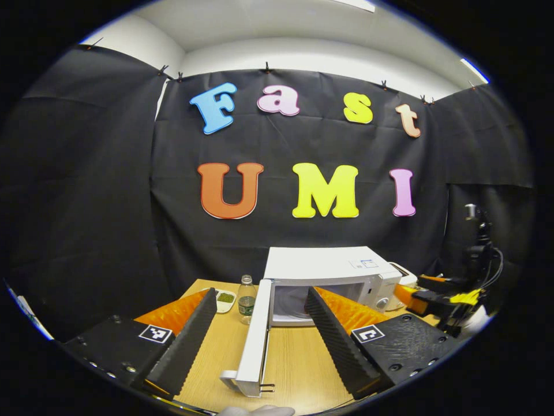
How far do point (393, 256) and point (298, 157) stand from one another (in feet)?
2.606

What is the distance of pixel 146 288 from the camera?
24.98 inches

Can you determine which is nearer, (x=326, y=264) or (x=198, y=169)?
(x=326, y=264)

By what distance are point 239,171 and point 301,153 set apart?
302mm

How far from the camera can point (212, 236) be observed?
79.1 cm

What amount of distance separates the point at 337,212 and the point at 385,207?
0.272 metres

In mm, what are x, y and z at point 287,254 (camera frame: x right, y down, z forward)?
(36, 174, 590)

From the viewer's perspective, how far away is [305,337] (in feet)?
1.383

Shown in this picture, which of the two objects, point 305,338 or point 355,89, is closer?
point 305,338

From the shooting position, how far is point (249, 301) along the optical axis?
1.531 ft

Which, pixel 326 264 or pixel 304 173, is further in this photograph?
pixel 304 173

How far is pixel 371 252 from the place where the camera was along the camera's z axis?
23.02 inches

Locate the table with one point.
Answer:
[210, 368]

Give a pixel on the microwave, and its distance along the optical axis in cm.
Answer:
(329, 283), 42.1 cm

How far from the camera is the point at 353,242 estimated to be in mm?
844

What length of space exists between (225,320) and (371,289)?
0.474m

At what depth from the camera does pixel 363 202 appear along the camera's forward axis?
2.818ft

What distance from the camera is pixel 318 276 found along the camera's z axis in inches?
16.85

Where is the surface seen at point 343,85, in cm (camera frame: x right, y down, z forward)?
(40.0, -80.6, 79.7)
